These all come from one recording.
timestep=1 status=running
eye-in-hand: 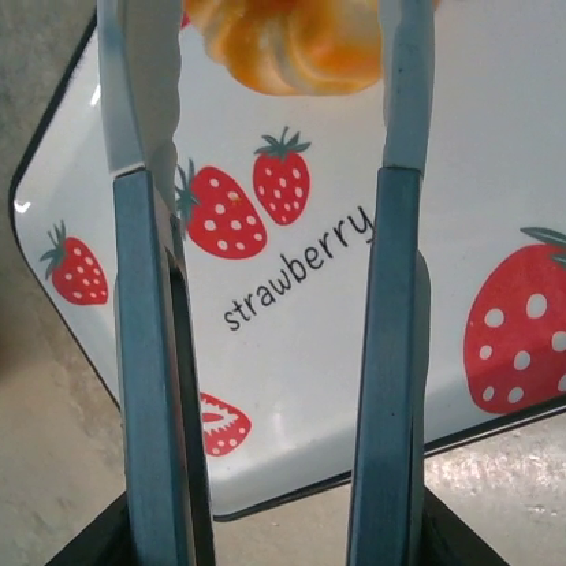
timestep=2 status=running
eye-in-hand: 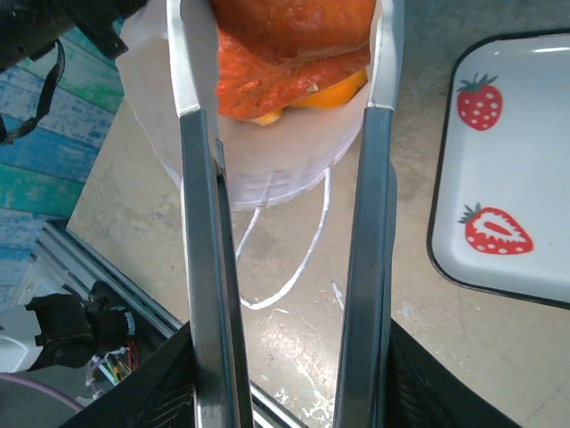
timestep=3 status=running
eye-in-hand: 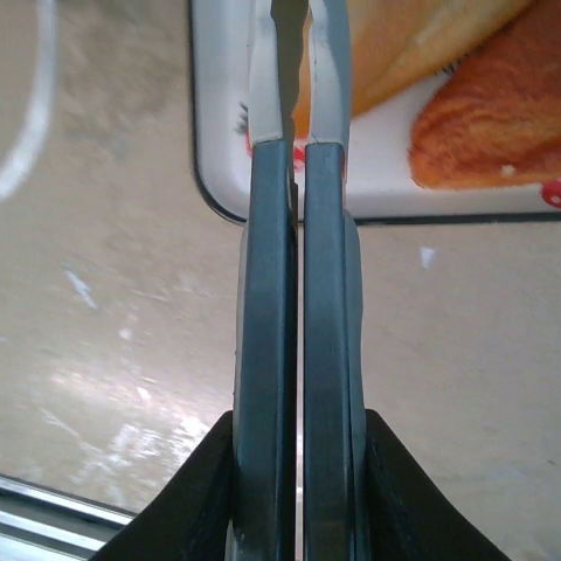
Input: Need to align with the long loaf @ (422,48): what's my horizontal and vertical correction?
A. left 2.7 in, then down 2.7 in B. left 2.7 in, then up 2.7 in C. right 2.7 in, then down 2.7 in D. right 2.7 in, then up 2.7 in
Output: D. right 2.7 in, then up 2.7 in
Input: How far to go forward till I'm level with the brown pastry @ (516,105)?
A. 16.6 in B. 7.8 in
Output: B. 7.8 in
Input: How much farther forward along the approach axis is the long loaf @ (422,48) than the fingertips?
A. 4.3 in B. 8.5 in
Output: B. 8.5 in
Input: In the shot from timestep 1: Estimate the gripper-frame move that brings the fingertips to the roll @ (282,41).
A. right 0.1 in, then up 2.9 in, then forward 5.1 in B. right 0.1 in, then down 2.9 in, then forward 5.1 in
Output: A. right 0.1 in, then up 2.9 in, then forward 5.1 in
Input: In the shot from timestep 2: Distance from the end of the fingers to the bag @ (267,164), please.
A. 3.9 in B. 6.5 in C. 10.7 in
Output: C. 10.7 in
